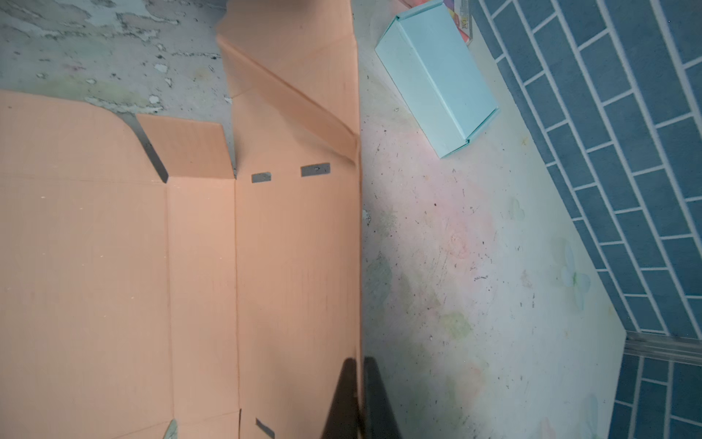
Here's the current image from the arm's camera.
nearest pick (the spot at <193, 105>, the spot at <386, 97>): the spot at <193, 105>
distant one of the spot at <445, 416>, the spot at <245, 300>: the spot at <445, 416>
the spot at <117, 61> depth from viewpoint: 17.5 cm
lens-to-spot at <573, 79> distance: 41.5 cm
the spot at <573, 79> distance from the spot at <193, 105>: 55.7 cm
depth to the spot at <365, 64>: 29.0 cm
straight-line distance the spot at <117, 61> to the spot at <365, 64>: 22.4 cm
